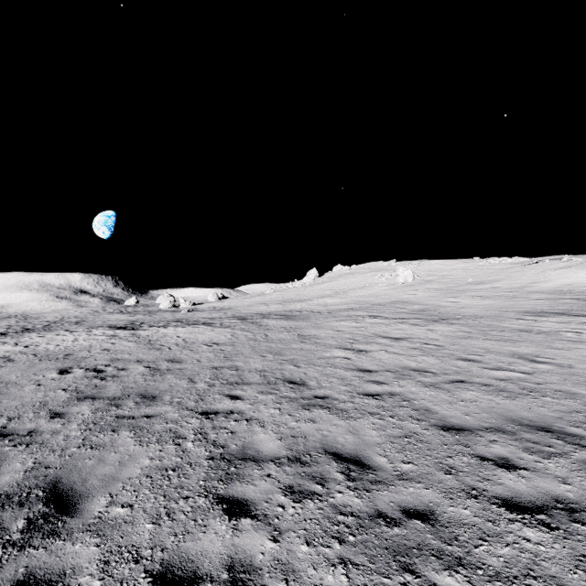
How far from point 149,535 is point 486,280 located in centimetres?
4089

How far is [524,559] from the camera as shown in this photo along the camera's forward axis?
298 cm

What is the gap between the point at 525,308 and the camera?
2100cm

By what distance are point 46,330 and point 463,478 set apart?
103 feet

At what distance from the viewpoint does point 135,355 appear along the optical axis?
1340cm

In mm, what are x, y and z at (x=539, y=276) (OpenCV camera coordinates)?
(26450, -1718, 31406)

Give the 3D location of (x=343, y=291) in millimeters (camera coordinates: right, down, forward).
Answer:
(7740, -209, 44625)

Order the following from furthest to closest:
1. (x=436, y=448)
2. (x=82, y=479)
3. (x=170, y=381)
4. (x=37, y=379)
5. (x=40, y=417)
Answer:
(x=37, y=379), (x=170, y=381), (x=40, y=417), (x=436, y=448), (x=82, y=479)

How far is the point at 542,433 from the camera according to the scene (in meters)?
5.53

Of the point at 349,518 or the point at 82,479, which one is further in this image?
the point at 82,479

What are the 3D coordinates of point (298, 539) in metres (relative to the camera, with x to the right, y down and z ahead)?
(0.06, 2.76, 3.28)

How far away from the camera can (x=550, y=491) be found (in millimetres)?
3969

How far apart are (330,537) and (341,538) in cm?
11

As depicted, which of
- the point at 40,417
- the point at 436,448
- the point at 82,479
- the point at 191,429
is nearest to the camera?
the point at 82,479

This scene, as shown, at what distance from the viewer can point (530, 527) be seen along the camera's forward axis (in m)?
3.37

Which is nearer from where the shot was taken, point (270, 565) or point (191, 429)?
point (270, 565)

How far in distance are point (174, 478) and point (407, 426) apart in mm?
4398

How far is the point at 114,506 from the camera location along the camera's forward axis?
3857mm

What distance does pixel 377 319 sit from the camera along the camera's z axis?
21.3 m

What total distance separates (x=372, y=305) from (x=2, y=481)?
93.7ft

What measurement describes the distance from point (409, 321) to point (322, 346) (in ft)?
27.3

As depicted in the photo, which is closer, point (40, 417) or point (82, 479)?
point (82, 479)

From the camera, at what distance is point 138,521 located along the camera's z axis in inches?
142
